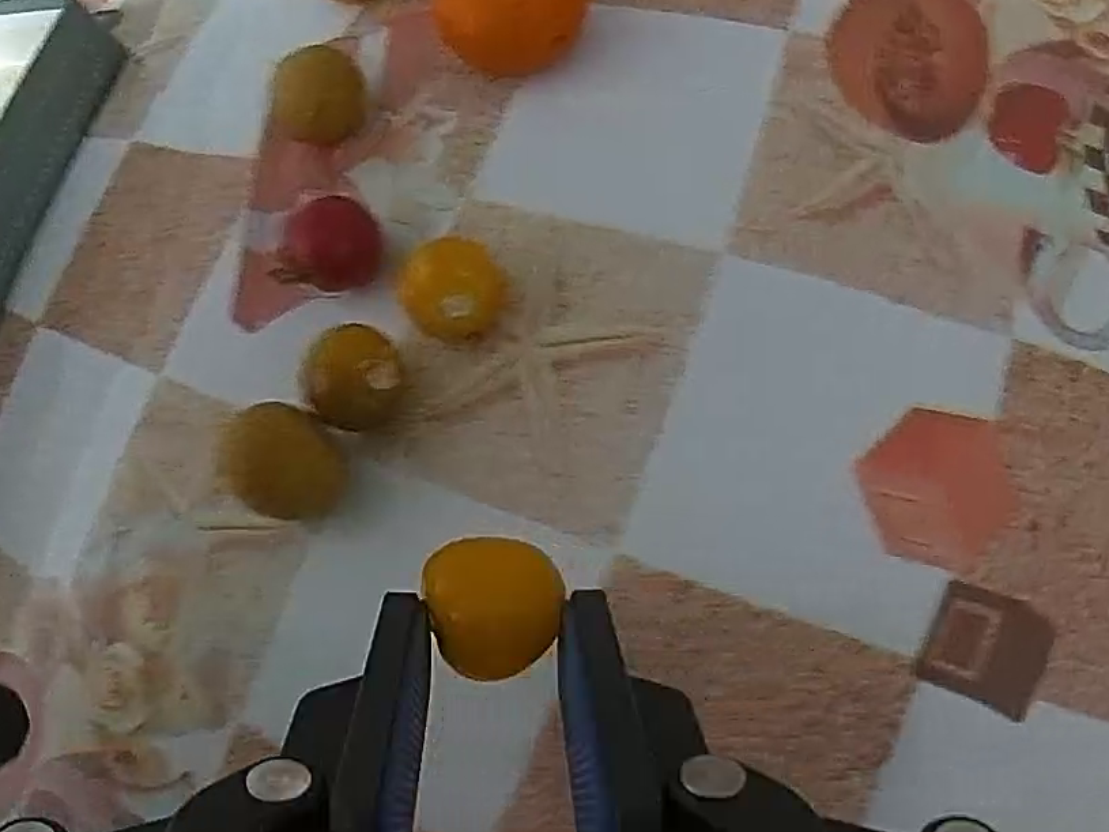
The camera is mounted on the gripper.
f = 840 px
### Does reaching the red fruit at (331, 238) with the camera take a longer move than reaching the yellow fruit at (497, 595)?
yes

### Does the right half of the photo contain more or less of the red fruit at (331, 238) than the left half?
less

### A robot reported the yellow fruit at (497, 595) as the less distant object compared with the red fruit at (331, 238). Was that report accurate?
yes

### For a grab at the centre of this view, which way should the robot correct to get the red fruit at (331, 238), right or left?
left

